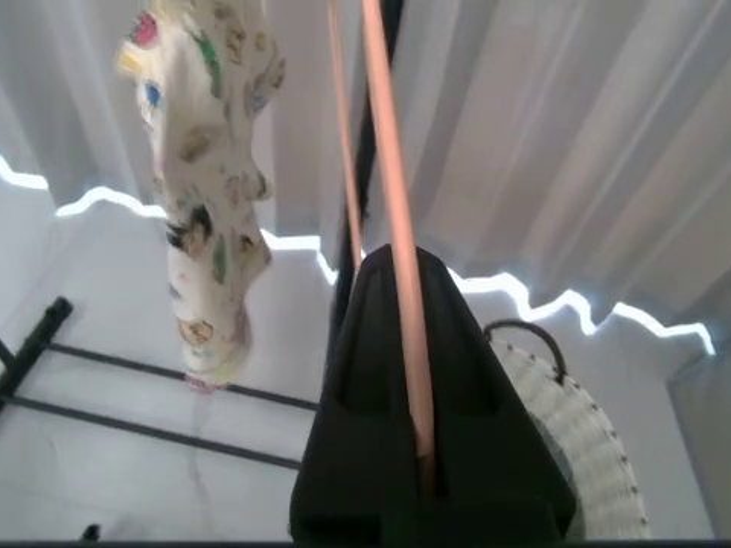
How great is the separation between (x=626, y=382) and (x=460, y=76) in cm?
96.2

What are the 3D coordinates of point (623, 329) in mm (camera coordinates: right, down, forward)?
(776, 167, 1487)

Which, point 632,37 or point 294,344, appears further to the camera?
point 294,344

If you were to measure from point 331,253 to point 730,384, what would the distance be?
1.085 metres

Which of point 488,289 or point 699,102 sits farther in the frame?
point 488,289

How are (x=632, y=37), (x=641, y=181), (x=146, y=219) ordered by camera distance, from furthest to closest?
(x=146, y=219) → (x=641, y=181) → (x=632, y=37)

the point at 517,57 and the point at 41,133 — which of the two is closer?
the point at 517,57

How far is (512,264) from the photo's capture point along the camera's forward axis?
4.850 ft

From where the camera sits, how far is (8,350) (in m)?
1.076

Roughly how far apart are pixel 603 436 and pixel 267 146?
105.6 cm

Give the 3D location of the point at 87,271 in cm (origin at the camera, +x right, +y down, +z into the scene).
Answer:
(-76.2, -0.6, 133.1)

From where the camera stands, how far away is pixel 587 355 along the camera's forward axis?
4.652 ft

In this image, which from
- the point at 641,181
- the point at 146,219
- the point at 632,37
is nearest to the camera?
the point at 632,37

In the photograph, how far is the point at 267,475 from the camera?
42.65 inches

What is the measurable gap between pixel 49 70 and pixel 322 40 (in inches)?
29.03

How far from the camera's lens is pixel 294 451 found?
3.664 feet

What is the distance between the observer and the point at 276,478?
108.2cm

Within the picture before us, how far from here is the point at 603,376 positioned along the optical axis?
138.8cm

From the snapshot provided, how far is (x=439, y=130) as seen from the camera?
1.167 meters

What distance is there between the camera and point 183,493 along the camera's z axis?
1035 mm

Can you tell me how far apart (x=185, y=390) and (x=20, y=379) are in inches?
14.67

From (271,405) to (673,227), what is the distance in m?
1.122

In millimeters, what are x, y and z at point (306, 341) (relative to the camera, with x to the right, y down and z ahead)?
(-155, 179, 1298)
